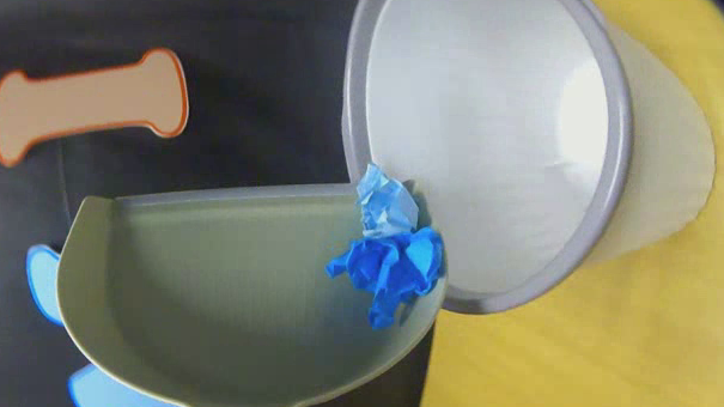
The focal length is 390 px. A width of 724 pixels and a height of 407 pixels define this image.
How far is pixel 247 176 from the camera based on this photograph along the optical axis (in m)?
0.58

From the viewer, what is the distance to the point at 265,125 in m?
0.60

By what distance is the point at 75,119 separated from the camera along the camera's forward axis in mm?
470

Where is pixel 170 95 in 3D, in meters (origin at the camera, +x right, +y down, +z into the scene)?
(-0.286, -0.210, 0.537)

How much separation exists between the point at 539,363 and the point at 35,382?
760mm

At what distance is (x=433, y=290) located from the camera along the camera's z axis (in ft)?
0.51

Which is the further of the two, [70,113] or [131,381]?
[70,113]

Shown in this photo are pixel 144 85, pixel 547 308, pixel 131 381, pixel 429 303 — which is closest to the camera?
pixel 131 381

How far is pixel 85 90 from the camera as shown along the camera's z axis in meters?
0.48

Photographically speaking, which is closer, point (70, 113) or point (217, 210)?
point (217, 210)

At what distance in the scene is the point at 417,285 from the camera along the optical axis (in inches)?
6.34

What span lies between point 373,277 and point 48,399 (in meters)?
0.68

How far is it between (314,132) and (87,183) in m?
0.38

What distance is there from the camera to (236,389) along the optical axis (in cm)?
12.7

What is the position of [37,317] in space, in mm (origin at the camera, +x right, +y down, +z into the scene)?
(-512, 195, 422)

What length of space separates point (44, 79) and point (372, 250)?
63.9cm

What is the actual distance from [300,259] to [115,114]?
516mm

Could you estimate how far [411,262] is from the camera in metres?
0.17

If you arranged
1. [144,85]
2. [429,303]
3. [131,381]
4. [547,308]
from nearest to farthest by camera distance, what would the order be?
[131,381] → [429,303] → [547,308] → [144,85]

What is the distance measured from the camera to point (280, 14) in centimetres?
61.2

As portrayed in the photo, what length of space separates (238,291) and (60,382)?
23.33 inches

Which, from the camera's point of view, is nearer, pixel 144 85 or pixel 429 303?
pixel 429 303

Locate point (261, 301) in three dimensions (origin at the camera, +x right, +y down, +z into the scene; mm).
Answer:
(-43, 48, 156)
